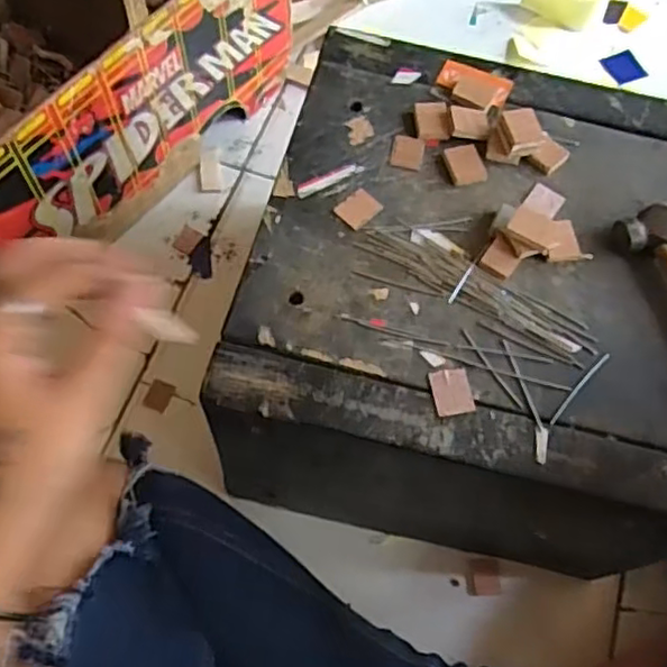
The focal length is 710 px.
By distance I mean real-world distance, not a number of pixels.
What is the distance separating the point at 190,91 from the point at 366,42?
0.627 ft

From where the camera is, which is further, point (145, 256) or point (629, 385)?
point (145, 256)

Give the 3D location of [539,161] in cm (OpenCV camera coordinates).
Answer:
(12.4, -10.3, 42.7)

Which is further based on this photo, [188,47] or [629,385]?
[188,47]

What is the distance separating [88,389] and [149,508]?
0.444 ft

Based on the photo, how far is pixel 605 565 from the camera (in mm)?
506

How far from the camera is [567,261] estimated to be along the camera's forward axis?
400 millimetres

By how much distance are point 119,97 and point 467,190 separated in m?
0.28

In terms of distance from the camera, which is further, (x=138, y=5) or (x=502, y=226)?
(x=138, y=5)

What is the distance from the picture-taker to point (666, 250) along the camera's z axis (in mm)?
393

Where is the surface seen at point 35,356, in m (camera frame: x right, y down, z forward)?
(-0.115, 0.009, 0.275)

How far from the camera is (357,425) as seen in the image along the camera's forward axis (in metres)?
0.35

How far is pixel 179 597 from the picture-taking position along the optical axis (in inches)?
15.25

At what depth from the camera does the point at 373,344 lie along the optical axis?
373 mm

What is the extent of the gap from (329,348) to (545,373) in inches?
4.45

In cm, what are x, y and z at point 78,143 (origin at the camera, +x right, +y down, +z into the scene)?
(-18.5, -13.8, 51.6)

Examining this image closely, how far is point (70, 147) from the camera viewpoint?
1.680 feet

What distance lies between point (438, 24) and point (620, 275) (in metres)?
0.48

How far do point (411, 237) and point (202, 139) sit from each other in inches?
13.92

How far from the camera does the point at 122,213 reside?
2.017 feet

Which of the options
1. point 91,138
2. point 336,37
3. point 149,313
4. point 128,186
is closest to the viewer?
point 149,313

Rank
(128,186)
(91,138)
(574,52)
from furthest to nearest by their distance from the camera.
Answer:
(574,52) > (128,186) > (91,138)

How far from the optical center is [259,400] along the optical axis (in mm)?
358
